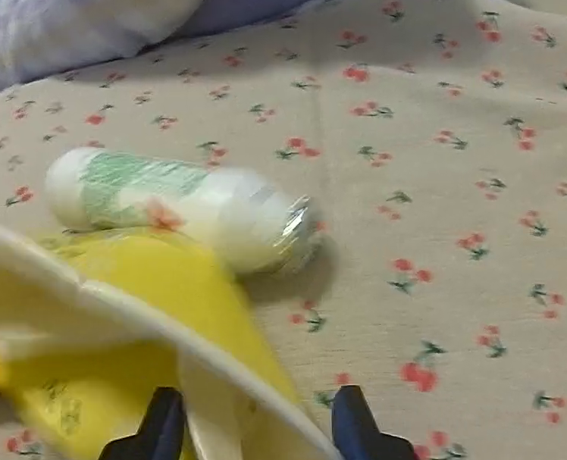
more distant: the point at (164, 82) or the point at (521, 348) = The point at (164, 82).
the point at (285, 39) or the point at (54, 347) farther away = The point at (285, 39).
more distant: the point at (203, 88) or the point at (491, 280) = The point at (203, 88).
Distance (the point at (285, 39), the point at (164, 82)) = 7.6 centimeters.
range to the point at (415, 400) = 14.0 centimeters.
